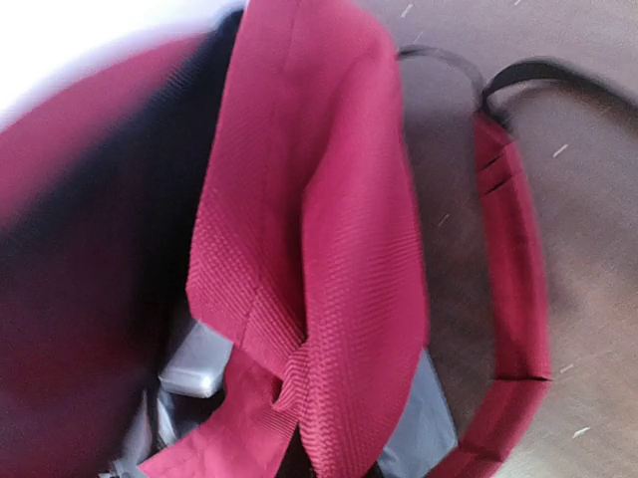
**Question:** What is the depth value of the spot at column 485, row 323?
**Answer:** 227 millimeters.

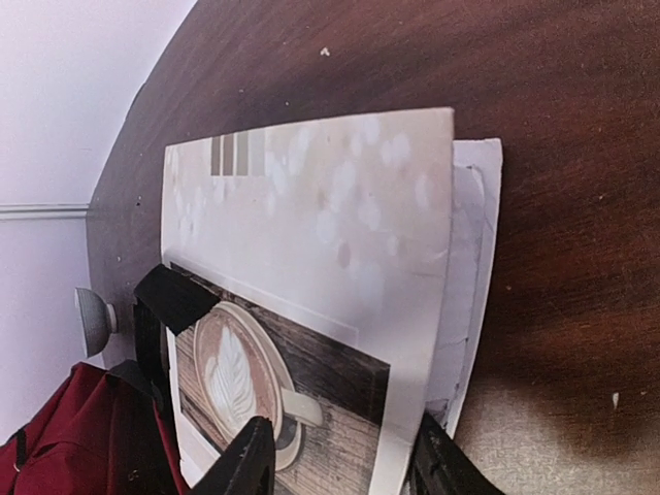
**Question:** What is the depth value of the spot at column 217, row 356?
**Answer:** 140 millimeters.

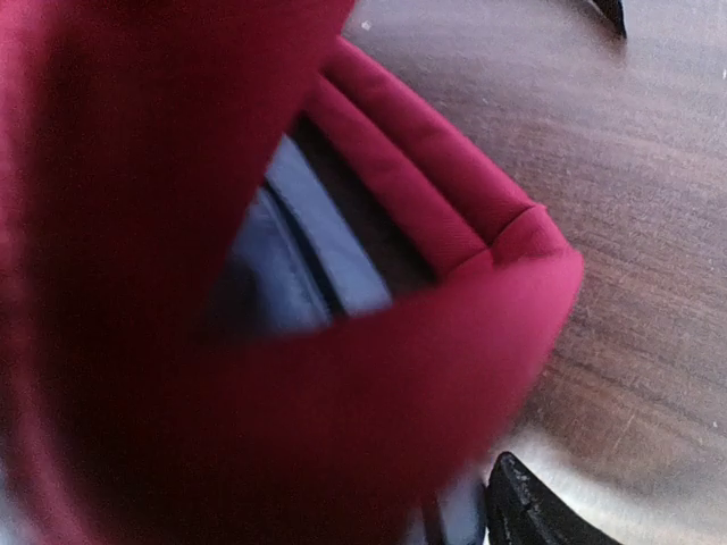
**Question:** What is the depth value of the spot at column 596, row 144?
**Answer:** 107 millimeters.

